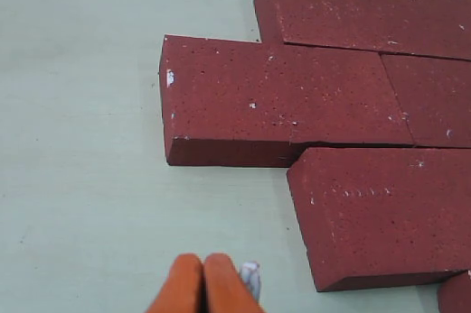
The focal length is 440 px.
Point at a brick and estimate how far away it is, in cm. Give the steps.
Location: (390, 217)
Endpoints: (387, 149), (387, 286)
Apparent span = 286 - 149 = 137 px
True span ≈ 12.6 cm
Depth = focal length × true span / apparent span = 440 × 12.6 / 137 = 40.5 cm
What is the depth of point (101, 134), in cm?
42.0
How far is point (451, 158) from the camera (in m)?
0.44
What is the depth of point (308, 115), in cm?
42.5
